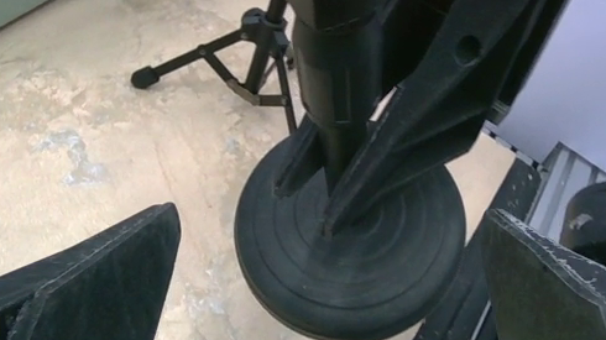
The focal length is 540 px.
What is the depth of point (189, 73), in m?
0.490
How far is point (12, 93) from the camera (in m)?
0.398
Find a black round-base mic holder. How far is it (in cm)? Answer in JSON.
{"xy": [349, 286], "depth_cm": 22.8}
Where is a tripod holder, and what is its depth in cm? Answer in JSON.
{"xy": [261, 30], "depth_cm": 42.6}
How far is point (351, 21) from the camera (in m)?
0.124
